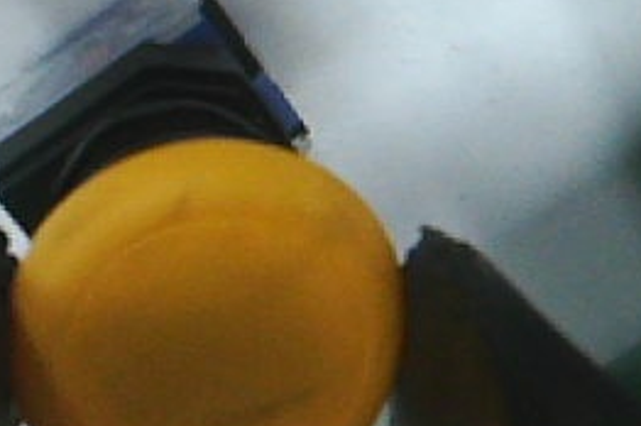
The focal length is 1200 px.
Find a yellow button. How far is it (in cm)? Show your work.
Pixel: (209, 297)
Edge pixels: (15, 329), (400, 329)
Size in the image = 400 - 15 = 385 px
Physical size ≈ 3.7 cm
Distance from the camera = focal length * physical size / size in the image = 1200 * 3.7 / 385 = 11.5 cm
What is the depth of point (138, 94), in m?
0.145
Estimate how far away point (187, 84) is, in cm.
14.4
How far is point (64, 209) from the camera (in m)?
0.116
